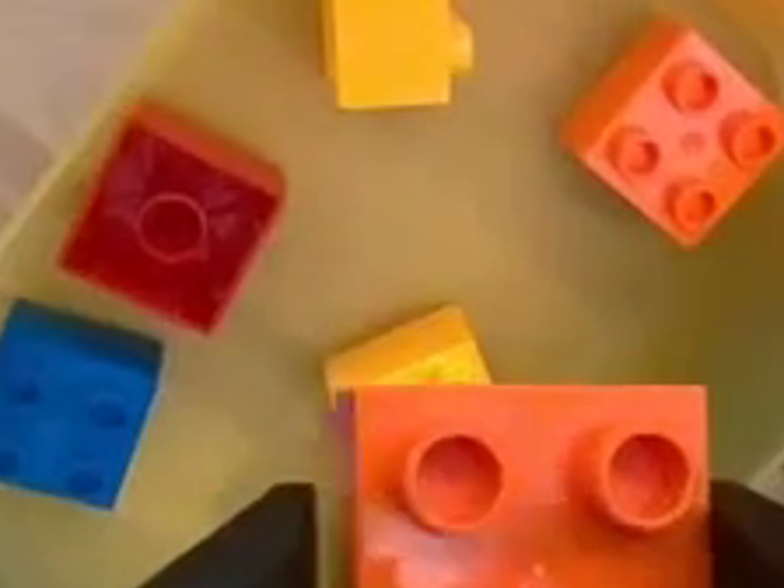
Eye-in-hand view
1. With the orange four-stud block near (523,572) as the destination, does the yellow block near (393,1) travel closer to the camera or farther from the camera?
closer
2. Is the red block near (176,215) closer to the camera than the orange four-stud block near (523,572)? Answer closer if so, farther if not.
farther
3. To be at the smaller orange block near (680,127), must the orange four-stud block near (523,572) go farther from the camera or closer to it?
farther
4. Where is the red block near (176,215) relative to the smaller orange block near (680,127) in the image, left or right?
left
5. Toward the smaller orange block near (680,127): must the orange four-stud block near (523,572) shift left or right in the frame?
right
